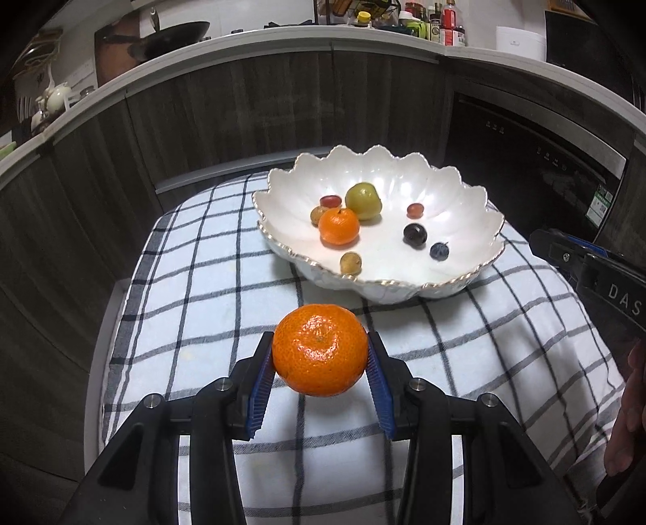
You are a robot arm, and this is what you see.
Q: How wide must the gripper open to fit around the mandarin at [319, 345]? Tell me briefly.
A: About 0.041 m, judging by the image.
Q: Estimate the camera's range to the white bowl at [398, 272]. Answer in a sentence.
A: I'd say 0.250 m.
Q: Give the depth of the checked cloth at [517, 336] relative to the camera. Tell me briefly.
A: About 0.187 m from the camera.
